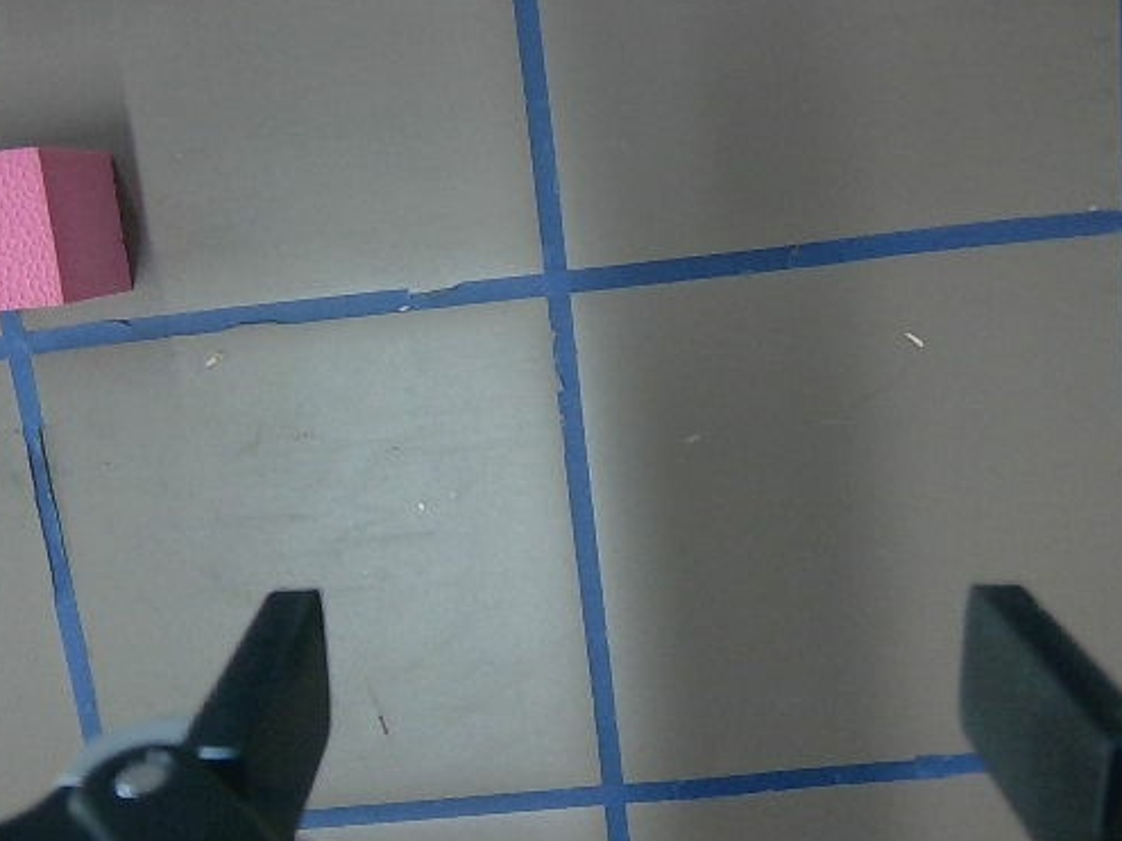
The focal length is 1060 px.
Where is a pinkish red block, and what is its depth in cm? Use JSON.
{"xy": [7, 227], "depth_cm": 39.3}
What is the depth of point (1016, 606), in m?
0.133
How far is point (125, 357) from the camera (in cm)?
46.1
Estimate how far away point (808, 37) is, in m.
0.426
